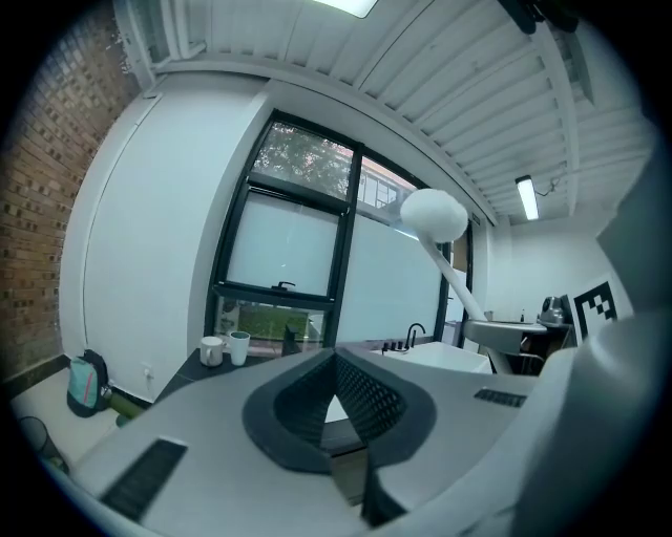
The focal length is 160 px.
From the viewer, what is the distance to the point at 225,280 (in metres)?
1.330

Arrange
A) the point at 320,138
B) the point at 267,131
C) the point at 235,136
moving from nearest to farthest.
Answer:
the point at 235,136
the point at 267,131
the point at 320,138

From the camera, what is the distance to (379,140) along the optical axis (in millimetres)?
1941

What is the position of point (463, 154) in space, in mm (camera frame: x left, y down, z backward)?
(-2225, -1981, -2025)

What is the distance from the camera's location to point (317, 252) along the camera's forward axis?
1743 millimetres

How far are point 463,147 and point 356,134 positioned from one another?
1880mm

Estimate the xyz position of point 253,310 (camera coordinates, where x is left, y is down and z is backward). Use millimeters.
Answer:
(846, 453, -1449)

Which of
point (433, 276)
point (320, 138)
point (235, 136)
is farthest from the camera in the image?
point (433, 276)

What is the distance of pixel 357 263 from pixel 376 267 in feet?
0.932

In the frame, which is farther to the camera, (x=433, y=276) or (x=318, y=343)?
(x=433, y=276)

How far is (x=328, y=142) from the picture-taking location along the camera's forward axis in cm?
186.1

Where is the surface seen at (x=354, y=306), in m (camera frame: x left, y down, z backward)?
(-0.195, 0.489, -1.853)

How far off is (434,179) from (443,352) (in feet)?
9.263

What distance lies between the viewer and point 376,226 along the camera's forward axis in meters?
2.067

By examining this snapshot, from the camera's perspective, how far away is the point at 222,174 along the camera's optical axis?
3.247 feet

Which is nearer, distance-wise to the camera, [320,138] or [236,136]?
[236,136]

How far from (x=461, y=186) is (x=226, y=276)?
3.890m

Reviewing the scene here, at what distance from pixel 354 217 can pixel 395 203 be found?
850 mm

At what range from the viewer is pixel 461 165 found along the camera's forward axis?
7.325 ft

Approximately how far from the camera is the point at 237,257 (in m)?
1.421

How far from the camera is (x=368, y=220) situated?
2018mm

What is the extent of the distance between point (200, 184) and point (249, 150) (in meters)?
0.766

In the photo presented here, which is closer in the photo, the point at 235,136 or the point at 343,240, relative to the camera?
the point at 235,136
